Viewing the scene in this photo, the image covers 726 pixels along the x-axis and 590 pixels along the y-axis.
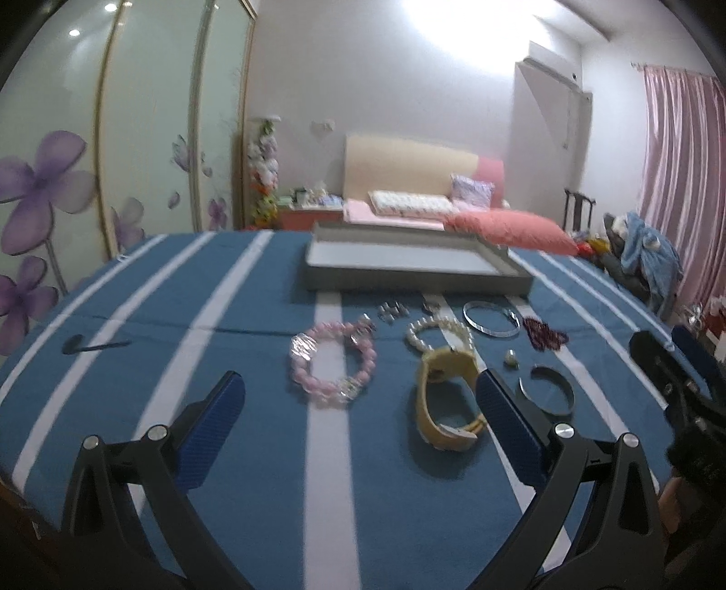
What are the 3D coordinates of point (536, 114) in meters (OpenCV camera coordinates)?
(1.778, -1.862, 1.983)

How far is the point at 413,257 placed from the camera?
464 mm

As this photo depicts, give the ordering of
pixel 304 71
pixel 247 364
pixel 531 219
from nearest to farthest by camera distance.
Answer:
pixel 247 364, pixel 531 219, pixel 304 71

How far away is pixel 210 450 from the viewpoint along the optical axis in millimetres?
70

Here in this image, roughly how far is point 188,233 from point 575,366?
2.333 ft

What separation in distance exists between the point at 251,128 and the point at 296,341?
90.29 inches

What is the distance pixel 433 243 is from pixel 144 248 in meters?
0.596

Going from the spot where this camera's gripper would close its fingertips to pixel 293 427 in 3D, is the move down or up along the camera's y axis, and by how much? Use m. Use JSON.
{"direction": "down", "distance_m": 0.055}

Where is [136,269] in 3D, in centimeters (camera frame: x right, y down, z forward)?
(-38.3, -4.4, 35.7)

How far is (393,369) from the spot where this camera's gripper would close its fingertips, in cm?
10.8

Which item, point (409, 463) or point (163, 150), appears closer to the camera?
point (409, 463)

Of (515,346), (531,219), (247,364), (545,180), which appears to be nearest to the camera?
(247,364)

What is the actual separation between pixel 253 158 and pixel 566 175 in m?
3.198

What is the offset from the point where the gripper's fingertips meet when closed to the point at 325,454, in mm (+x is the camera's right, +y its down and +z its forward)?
(-23, 66, 26)

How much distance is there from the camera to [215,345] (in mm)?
233

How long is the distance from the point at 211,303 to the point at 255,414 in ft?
0.568

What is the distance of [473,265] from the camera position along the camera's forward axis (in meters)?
0.462

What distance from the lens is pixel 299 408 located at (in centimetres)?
18.8

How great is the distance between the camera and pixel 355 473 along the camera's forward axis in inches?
5.75

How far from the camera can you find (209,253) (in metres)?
0.423

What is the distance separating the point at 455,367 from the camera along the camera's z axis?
0.688ft

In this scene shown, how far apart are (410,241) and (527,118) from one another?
274.4cm

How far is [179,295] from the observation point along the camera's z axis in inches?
11.87

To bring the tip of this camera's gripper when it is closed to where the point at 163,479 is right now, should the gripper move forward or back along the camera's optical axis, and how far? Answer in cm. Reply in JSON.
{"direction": "back", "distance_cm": 8.8}

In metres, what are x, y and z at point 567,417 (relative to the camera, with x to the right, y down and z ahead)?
(0.180, 0.106, 0.177)

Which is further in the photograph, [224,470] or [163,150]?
[163,150]

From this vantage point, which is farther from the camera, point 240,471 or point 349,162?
point 349,162
